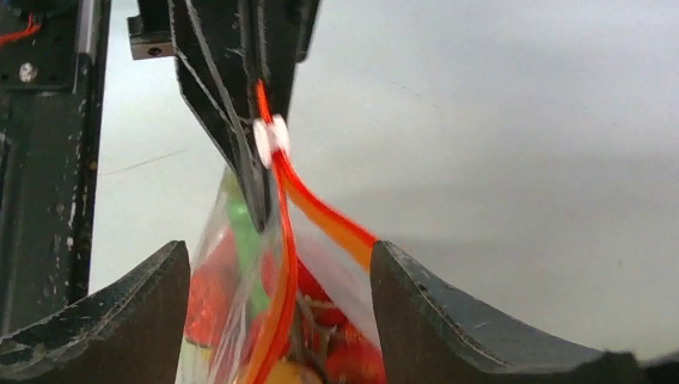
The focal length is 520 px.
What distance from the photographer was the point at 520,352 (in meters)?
0.072

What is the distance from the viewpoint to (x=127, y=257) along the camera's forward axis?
388mm

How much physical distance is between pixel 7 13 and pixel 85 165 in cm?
16.2

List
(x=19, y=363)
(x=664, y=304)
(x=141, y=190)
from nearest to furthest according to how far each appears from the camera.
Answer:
(x=19, y=363)
(x=141, y=190)
(x=664, y=304)

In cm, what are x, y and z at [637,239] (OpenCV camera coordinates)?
(26.8, 4.4, 49.6)

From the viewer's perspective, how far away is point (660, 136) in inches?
21.46

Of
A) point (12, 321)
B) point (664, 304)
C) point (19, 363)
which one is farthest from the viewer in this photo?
point (664, 304)

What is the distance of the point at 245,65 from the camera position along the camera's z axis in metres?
0.174

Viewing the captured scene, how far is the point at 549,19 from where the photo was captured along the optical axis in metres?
0.572

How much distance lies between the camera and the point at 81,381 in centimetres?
6.5

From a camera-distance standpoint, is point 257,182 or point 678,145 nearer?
point 257,182

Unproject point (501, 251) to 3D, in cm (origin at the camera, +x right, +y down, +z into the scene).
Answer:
(13.7, 5.2, 46.1)

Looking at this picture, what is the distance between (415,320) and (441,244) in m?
0.357

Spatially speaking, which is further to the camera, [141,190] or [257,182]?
[141,190]

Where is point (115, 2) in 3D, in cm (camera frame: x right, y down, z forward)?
(-21.3, -17.9, 46.5)

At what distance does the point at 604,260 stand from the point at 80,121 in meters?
0.472

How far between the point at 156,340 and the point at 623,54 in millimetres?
605

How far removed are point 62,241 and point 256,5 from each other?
0.981 feet

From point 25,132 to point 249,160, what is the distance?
0.316 m

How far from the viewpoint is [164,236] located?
0.400m

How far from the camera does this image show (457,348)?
3.09 inches

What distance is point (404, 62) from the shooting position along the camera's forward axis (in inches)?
20.11
